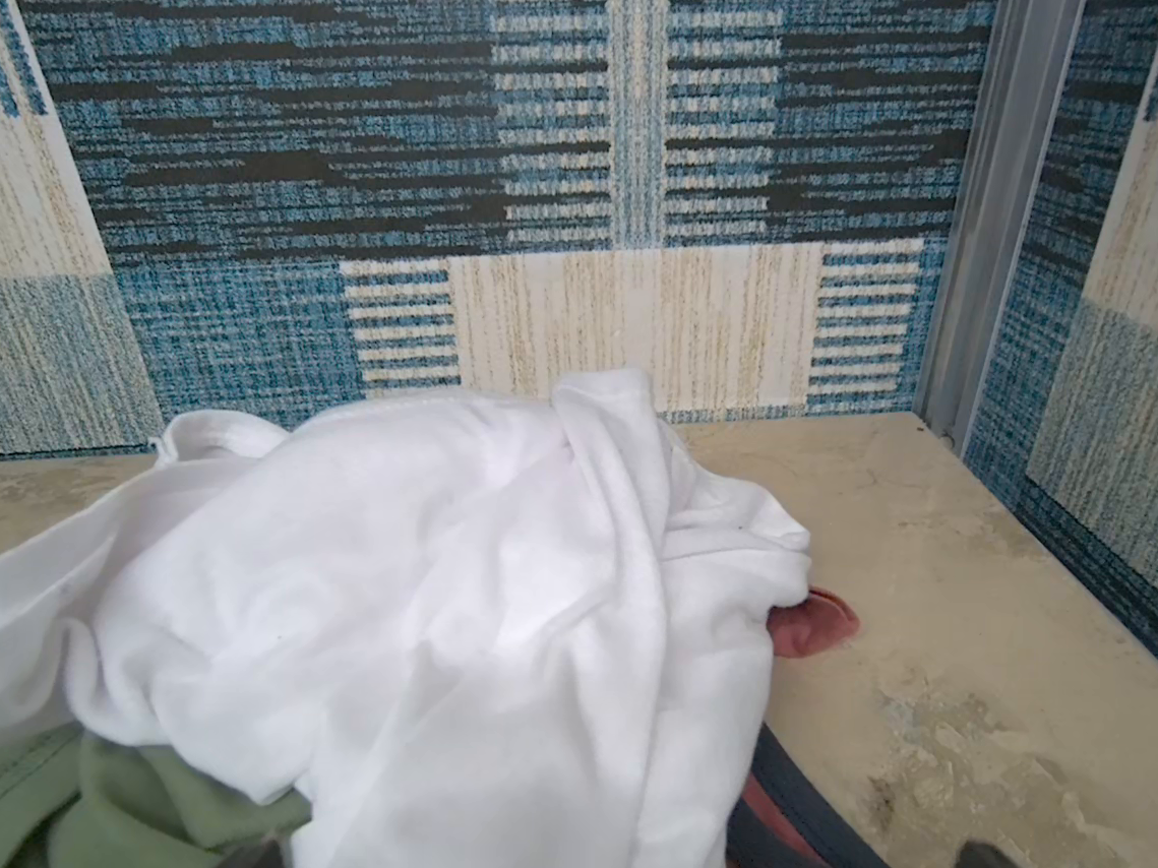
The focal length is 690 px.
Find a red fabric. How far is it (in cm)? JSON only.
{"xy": [806, 626], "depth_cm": 30.8}
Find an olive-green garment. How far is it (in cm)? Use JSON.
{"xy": [20, 838], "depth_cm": 16.4}
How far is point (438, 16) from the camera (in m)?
0.391
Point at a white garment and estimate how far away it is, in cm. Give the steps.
Location: (427, 609)
Edges: (151, 470), (723, 854)
Span in pixels = √((723 − 151)² + (854 − 470)²) = 689 px
Real span ≈ 19.7 cm
Distance from the camera = focal length × real span / span in pixels = 690 × 19.7 / 689 = 19.7 cm
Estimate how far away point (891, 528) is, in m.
0.377
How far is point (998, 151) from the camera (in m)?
0.431
